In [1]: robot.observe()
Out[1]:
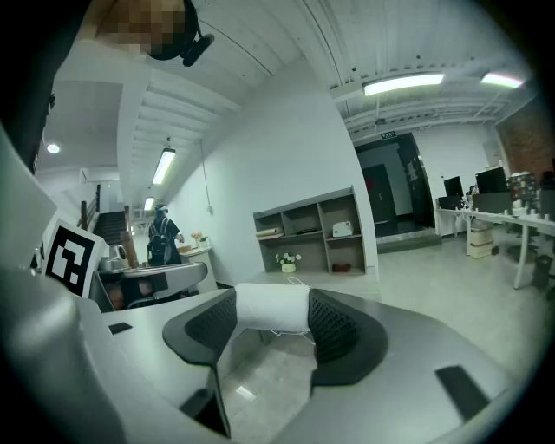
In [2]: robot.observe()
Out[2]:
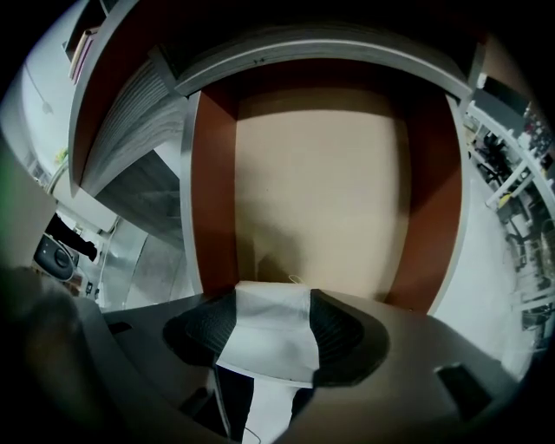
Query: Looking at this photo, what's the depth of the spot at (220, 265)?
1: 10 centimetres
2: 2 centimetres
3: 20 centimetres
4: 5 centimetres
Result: 1
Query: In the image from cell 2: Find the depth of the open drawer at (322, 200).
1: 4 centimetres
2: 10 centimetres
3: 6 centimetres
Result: 2
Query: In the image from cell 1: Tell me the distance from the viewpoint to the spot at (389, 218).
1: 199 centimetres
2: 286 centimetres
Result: 2
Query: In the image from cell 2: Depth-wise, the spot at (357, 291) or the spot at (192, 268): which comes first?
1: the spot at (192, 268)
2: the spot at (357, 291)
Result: 1
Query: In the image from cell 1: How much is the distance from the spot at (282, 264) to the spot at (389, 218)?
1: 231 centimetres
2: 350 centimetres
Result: 2
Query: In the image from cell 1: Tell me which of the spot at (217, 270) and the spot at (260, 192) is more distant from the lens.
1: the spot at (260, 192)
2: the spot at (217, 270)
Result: 2
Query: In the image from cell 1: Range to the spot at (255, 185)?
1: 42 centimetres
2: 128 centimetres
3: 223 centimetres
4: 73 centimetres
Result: 2
